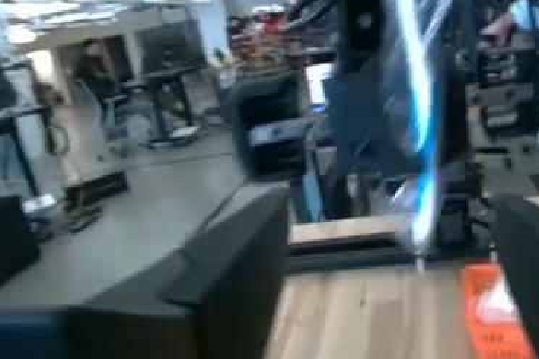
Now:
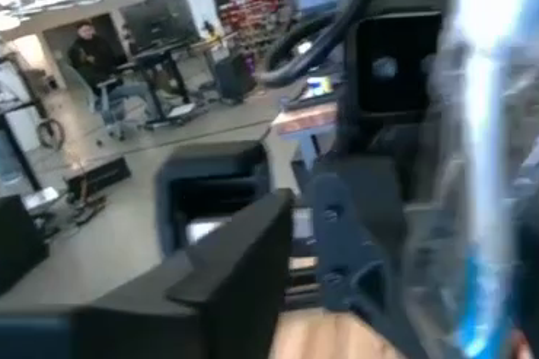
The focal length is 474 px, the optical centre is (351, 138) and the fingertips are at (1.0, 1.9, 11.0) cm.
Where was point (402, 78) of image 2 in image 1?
[374, 26]
